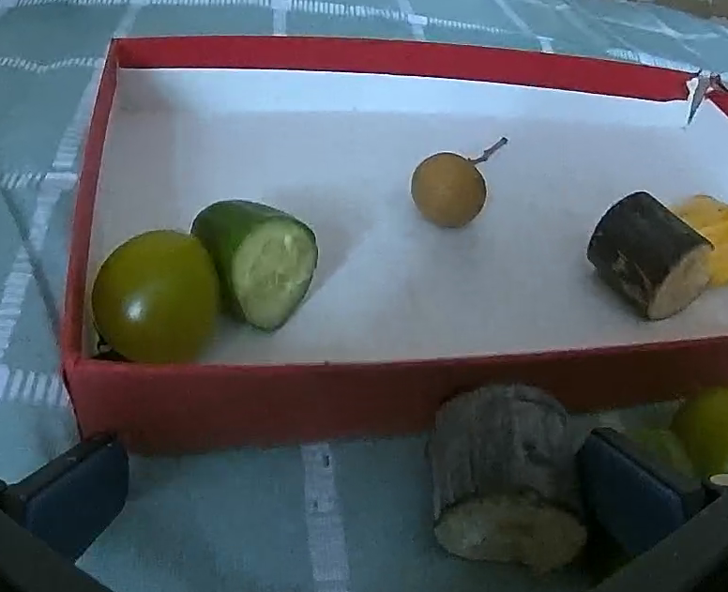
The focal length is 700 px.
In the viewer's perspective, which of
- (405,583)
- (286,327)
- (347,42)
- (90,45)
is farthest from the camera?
(90,45)

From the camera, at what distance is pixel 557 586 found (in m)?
0.15

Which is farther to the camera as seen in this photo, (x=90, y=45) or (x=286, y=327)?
(x=90, y=45)

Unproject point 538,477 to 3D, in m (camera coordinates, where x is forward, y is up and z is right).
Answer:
(0.141, -0.038, 0.037)

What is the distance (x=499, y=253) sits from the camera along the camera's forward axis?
0.25 metres

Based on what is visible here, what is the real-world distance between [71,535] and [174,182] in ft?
0.54

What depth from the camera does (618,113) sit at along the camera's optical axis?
1.153 ft

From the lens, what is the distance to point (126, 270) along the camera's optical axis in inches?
6.59

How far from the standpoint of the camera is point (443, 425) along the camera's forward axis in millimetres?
160

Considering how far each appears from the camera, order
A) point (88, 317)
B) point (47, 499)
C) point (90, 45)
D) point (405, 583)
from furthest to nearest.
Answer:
point (90, 45), point (88, 317), point (405, 583), point (47, 499)

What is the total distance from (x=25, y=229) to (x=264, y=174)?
0.303 ft

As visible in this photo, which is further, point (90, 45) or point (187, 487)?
point (90, 45)

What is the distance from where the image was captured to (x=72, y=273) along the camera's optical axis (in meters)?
0.16

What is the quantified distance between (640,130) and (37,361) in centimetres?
31.7

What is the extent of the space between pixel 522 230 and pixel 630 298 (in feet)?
0.17

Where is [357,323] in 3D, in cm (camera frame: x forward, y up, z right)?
(21.2, -0.8, -0.2)

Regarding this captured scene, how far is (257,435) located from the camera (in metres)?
0.17

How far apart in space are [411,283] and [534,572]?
0.11 metres

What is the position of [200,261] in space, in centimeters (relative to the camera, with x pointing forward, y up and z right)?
(17.6, 0.9, -4.2)

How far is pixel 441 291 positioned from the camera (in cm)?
22.8

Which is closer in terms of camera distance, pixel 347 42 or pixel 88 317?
pixel 88 317

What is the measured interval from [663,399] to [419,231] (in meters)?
0.10

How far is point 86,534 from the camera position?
117mm
